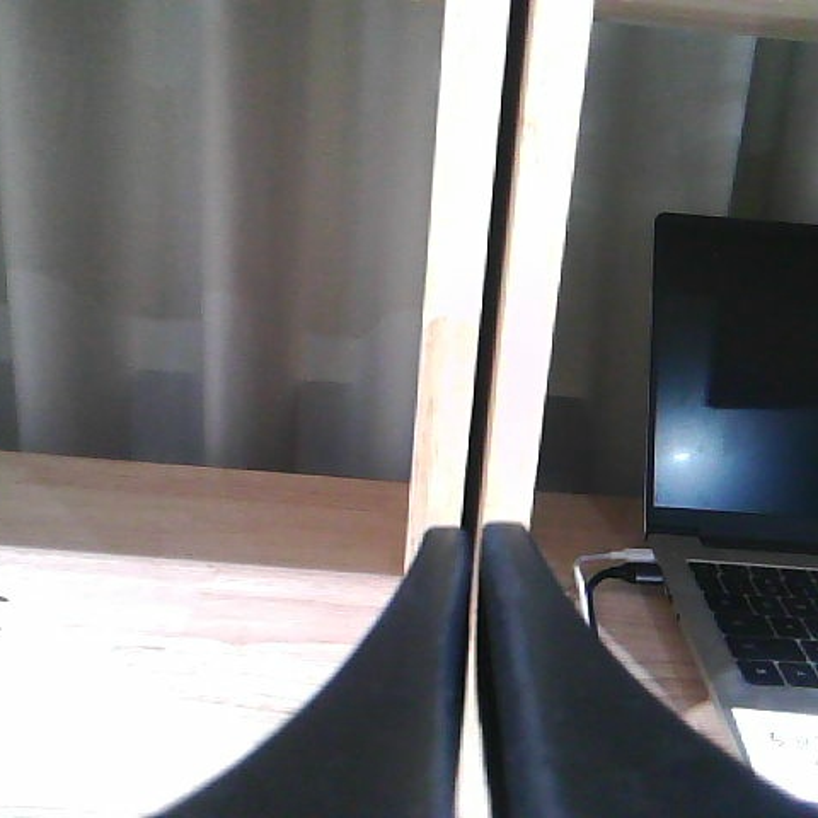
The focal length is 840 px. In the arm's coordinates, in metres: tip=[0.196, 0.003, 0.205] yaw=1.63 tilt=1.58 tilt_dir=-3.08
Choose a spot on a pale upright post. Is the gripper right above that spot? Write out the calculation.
Pale upright post: pixel (476, 256)
Going straight down, the gripper lands at: (460, 728)
Error right in the picture ≈ 0.002 m
Error up in the picture ≈ 0.159 m
Picture right, in the arm's axes = (cos(yaw), sin(yaw)) = (cos(1.63), sin(1.63)) = (-0.059, 0.998)
Picture up, in the arm's axes = (-sin(yaw), cos(yaw)) = (-0.998, -0.059)
Move = error right × picture right + error up × picture up = 0.002 × (-0.059, 0.998) + 0.159 × (-0.998, -0.059) = (-0.159, -0.007) m
Goal = tip + move = (0.196, 0.003) + (-0.159, -0.007) = (0.037, -0.004) m
Length of the move = √((-0.159)² + (-0.007)²) = 0.159 m
Lined up (within 0.02 m)? 0.159 ≥ 0.02, so no
